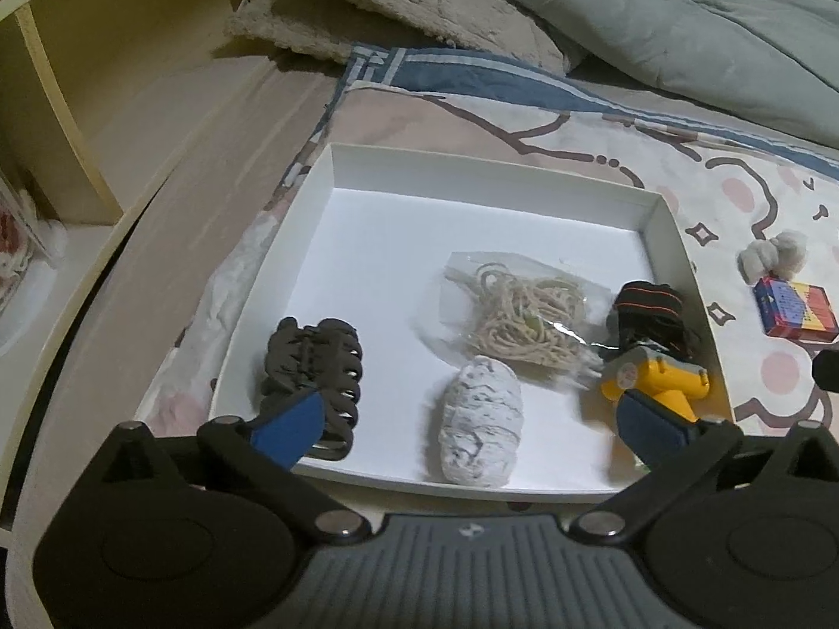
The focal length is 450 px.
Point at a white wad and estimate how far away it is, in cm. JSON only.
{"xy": [479, 420], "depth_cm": 24.5}
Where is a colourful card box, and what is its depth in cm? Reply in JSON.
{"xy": [796, 310], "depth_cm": 34.7}
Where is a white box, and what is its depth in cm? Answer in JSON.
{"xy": [483, 168], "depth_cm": 39.0}
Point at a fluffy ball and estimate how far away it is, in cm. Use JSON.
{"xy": [773, 254], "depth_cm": 37.5}
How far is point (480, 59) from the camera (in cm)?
52.2
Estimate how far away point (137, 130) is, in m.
0.45
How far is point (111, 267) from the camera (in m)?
0.35
